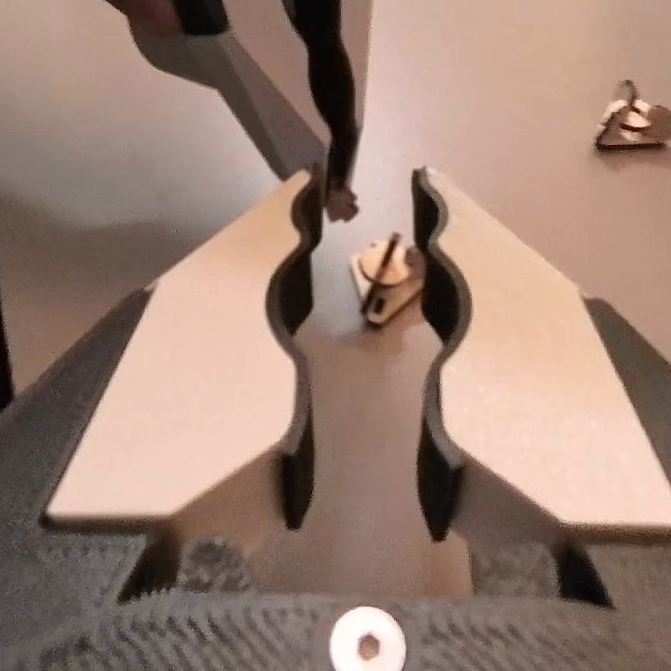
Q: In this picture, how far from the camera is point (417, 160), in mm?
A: I'd say 241 millimeters.
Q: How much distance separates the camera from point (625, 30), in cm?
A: 27.2 centimeters from the camera.
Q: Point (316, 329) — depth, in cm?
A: Around 20.9 centimeters.
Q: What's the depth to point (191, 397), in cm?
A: Approximately 8.1 centimeters.
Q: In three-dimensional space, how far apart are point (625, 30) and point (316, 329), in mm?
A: About 219 millimeters, straight-line.
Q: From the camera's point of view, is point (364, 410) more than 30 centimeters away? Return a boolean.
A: false
